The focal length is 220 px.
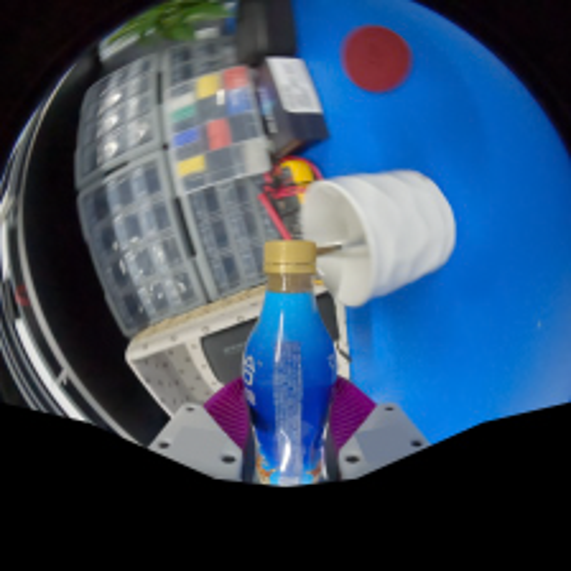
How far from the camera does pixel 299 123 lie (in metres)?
0.206

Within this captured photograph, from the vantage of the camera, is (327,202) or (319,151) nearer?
(327,202)

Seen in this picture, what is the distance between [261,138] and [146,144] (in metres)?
0.189

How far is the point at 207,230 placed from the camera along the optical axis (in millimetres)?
332

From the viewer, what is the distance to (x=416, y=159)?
0.135 metres

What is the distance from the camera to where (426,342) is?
19.6cm

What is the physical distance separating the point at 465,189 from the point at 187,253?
0.363 metres

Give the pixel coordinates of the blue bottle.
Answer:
[289,378]

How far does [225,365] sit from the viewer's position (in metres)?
0.308

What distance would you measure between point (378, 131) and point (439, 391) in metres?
0.278

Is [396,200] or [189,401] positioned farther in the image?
[189,401]

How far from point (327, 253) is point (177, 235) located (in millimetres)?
256

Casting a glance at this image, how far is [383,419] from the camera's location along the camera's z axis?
8.0cm

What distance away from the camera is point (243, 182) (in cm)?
32.9

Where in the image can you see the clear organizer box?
(159, 154)

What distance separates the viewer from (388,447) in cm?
6.0

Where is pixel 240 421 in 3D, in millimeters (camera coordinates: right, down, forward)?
(-21, 62, 85)

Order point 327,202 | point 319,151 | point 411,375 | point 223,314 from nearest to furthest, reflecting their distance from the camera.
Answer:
point 327,202, point 411,375, point 319,151, point 223,314

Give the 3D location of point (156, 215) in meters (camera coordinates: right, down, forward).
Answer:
(-0.204, -0.108, 0.293)
